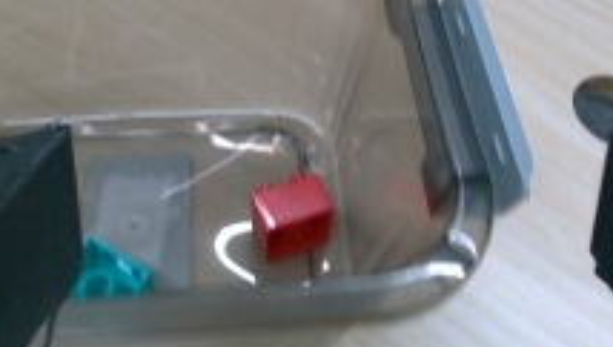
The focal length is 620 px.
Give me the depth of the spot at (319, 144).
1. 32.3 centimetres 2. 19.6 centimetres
1. 32.3 centimetres
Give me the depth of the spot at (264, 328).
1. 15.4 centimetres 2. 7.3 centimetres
1. 15.4 centimetres
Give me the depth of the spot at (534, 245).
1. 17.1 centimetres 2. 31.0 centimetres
2. 31.0 centimetres
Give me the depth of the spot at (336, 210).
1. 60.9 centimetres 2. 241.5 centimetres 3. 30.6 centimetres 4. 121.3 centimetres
3. 30.6 centimetres
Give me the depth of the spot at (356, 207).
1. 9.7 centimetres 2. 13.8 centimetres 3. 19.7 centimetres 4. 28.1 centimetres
4. 28.1 centimetres
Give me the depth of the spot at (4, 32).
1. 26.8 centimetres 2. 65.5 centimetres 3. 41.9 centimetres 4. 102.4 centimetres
1. 26.8 centimetres
